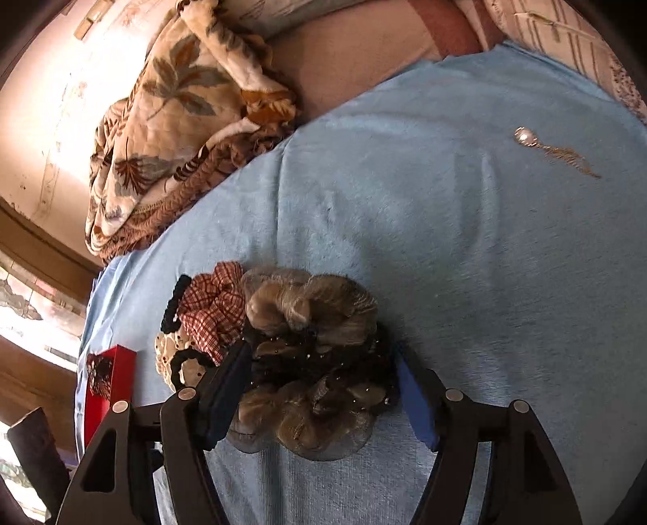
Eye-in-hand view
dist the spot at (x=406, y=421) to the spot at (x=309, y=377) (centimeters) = 5.6
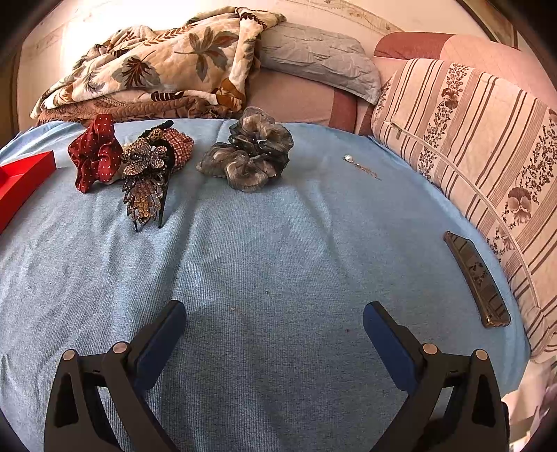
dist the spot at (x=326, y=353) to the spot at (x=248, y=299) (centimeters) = 6.0
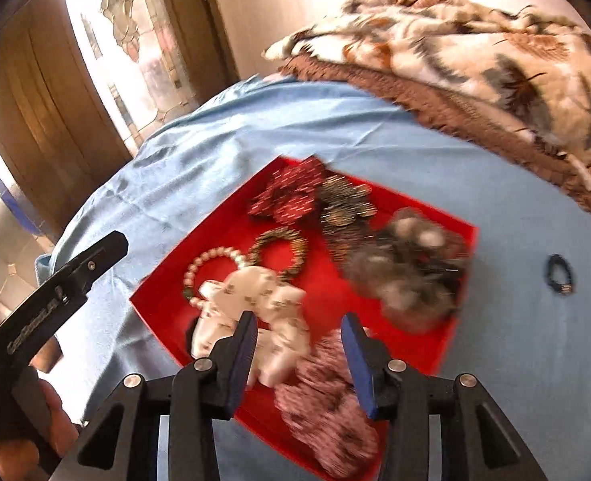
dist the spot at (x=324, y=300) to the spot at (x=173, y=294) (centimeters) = 14.5
